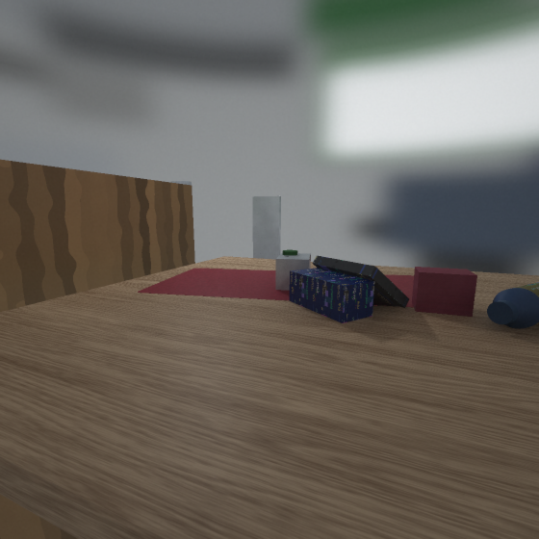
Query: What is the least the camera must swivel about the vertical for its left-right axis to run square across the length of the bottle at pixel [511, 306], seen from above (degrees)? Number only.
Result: 61
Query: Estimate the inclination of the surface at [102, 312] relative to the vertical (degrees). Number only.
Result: 90
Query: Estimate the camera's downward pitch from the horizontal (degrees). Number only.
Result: 10
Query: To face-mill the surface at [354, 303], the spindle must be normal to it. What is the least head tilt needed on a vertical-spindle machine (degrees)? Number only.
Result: 90
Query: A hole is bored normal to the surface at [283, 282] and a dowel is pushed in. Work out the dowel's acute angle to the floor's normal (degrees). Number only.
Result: 90
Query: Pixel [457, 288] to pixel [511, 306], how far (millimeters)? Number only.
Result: 81
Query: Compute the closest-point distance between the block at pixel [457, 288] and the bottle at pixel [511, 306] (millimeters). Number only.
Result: 24
